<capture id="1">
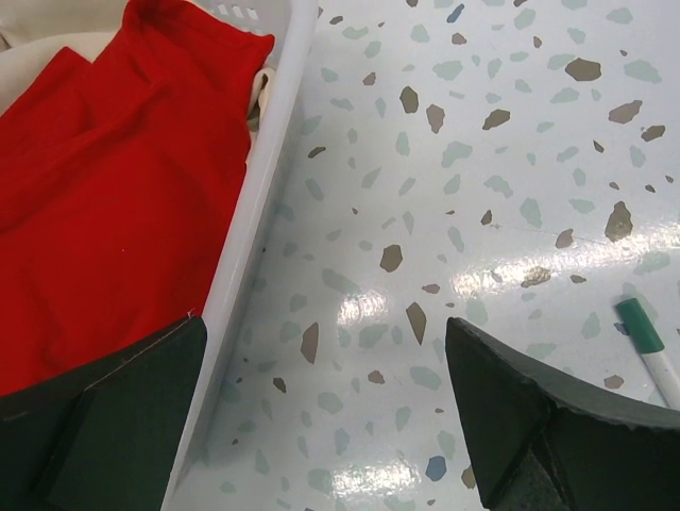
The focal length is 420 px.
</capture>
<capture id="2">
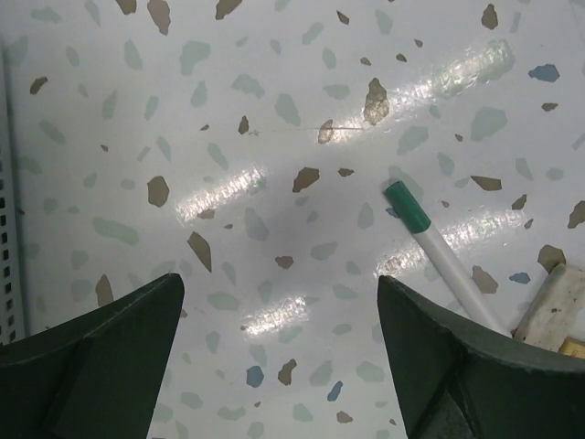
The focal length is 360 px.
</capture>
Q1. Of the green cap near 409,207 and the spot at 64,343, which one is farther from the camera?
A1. The green cap near 409,207, it's more distant.

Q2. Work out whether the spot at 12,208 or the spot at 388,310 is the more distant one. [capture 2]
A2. That's the spot at 12,208.

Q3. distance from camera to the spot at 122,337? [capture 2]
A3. Somewhere near 3.7 inches.

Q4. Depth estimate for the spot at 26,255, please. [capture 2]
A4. 9.2 inches.

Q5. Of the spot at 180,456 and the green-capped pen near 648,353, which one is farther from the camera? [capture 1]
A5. That would be the green-capped pen near 648,353.

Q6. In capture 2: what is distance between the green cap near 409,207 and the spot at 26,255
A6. That's roughly 9.7 inches.

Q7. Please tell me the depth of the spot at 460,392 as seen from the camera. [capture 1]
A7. Close to 5.1 inches.

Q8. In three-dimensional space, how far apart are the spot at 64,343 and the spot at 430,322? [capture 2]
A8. It's about 3.4 inches.

